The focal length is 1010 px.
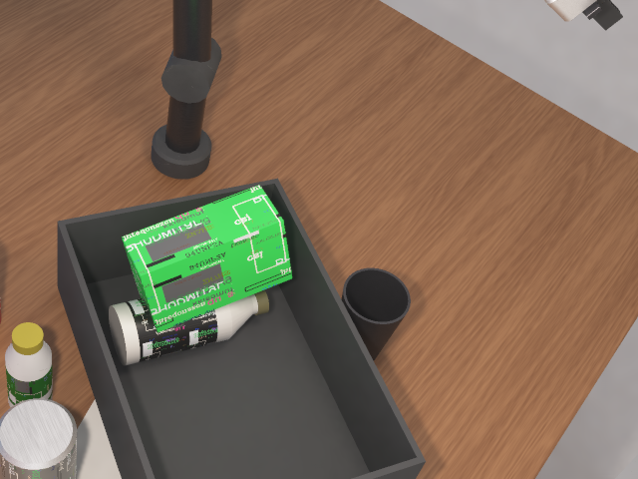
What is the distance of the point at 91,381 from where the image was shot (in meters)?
1.08

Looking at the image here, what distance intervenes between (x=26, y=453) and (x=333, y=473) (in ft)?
1.09

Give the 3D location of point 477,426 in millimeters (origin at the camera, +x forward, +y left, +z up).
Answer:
(1160, -181, -214)

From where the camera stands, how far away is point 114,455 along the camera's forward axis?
41.19 inches

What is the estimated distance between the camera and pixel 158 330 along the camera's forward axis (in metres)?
1.08

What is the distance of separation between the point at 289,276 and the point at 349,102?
43.2 centimetres

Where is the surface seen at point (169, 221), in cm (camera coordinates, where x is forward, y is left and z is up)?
(107.3, 15.9, 2.0)

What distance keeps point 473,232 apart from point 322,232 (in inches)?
8.16

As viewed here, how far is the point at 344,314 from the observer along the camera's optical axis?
1.07 meters

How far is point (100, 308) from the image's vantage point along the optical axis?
1.16m

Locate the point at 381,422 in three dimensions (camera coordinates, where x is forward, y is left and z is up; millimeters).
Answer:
(1039, -64, -188)

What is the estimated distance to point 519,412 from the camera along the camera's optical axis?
1184 millimetres

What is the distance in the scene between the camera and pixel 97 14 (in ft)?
4.87

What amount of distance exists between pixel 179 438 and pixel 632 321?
60.7 cm

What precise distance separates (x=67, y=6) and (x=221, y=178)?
1.286 ft

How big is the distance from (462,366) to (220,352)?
29.0cm

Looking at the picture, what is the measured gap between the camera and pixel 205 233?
3.461 feet

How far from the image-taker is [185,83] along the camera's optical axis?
118.8cm
